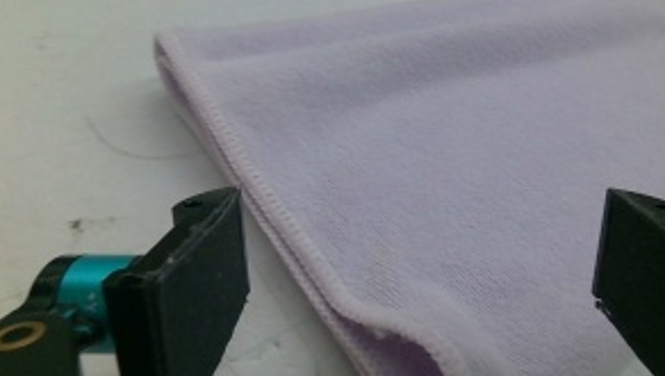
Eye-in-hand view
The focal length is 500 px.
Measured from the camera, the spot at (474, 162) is 19 cm away.
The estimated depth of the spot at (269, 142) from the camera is 18 cm.
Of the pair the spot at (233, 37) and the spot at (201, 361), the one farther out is the spot at (233, 37).
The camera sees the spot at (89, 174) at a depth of 18 cm.
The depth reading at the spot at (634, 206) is 9 cm.
